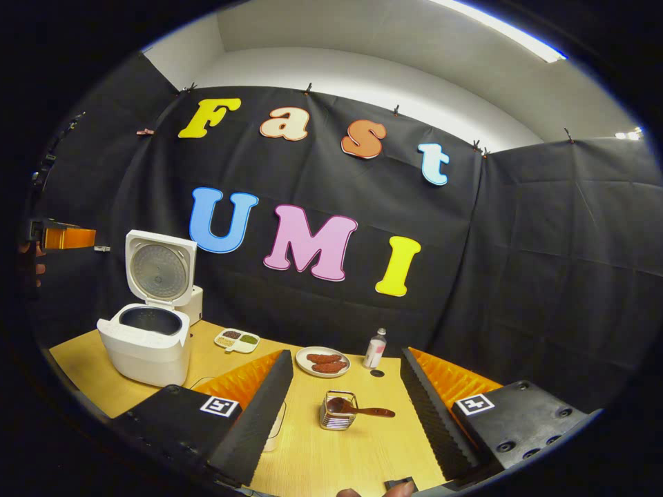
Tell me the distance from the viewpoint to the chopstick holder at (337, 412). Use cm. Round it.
Approximately 37 centimetres

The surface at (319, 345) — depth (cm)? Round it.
Approximately 94 centimetres

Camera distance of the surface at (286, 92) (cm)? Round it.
Approximately 92 centimetres

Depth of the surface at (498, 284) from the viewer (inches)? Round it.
Approximately 31 inches

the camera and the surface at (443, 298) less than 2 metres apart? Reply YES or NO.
YES

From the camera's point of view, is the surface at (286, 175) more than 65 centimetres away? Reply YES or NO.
YES

